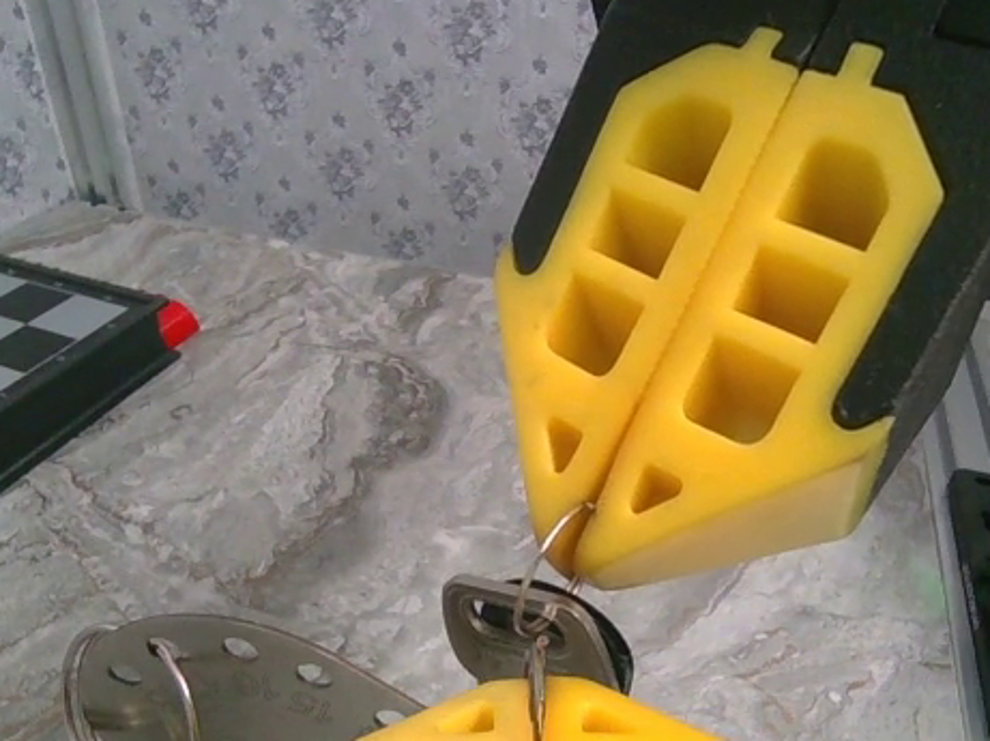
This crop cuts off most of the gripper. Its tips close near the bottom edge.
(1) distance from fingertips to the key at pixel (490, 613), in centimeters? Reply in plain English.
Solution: Right now, the key at pixel (490, 613) is 2.4 cm from the gripper tips.
